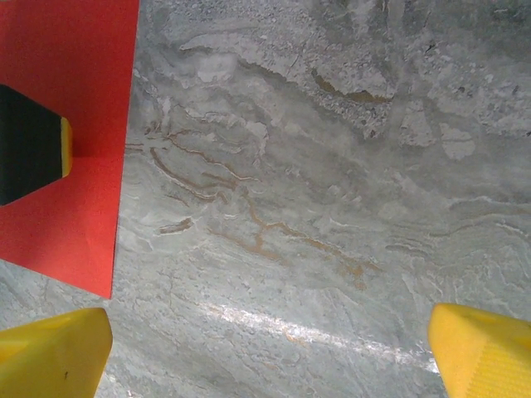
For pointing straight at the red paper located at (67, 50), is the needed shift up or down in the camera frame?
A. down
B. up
B.
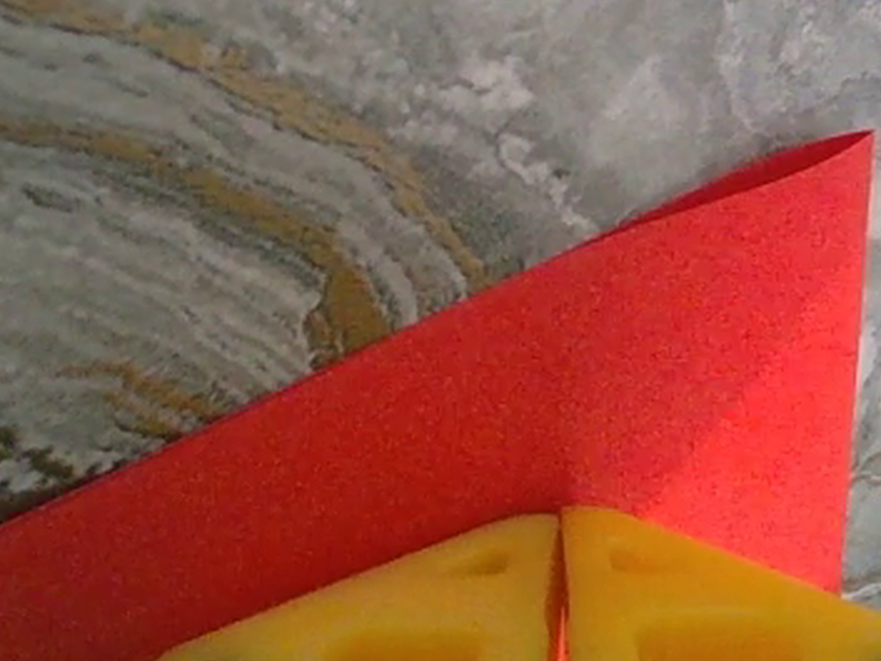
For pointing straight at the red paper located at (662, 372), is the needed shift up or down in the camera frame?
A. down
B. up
B.
